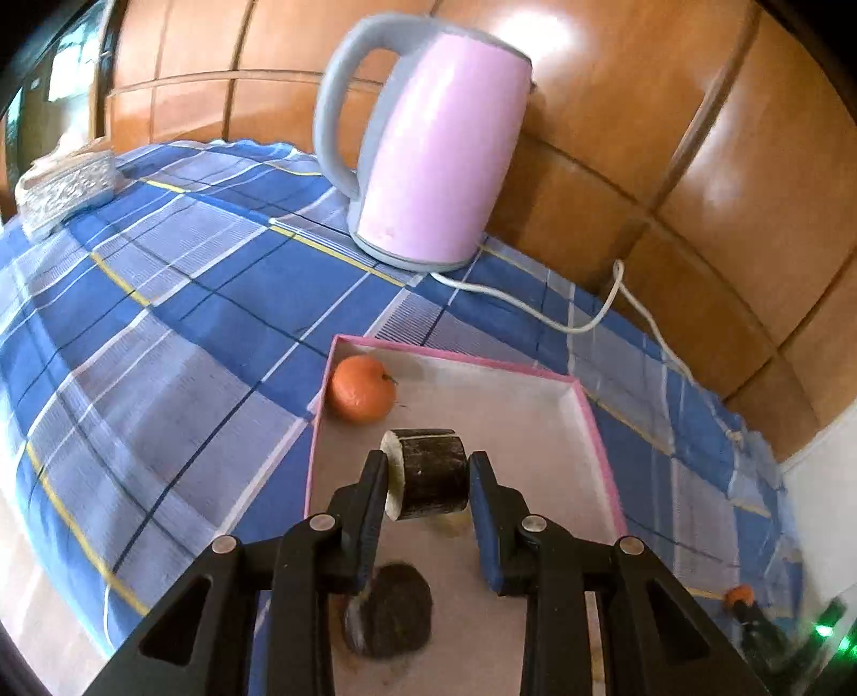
Query: To place the blue checked cloth at (160, 320) at the shallow pink-rimmed cardboard box at (535, 428), which direction across the image would it travel, left or right? Answer in JSON.
Result: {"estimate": "right"}
Query: Estimate the width of the round orange mandarin: is it below 2 cm? Answer in JSON.
Result: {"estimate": false}
Query: The round orange mandarin is the destination. Which way should the blue checked cloth at (160, 320) be pushed: left or right? Answer in JSON.
Result: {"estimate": "right"}
Query: To move the grey handle at (329, 109) onto the spot where the shallow pink-rimmed cardboard box at (535, 428) is, which way and how far in camera left/right, up/down and forward/back? Answer in centimeters. Count right and up and forward as positive. Answer in JSON.
Result: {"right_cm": 16.1, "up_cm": -25.6, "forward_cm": 4.2}
Query: Take the shallow pink-rimmed cardboard box at (535, 428) as the reference point: in the frame, is the blue checked cloth at (160, 320) up or down from it? Answer in JSON.
Result: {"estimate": "up"}
